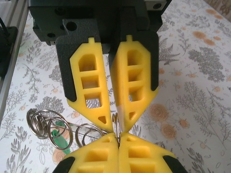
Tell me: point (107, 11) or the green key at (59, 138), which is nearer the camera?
point (107, 11)

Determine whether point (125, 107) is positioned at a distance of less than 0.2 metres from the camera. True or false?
true

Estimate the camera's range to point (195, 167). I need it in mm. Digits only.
237

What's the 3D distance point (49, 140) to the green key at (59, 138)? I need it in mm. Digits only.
19

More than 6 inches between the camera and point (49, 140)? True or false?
true

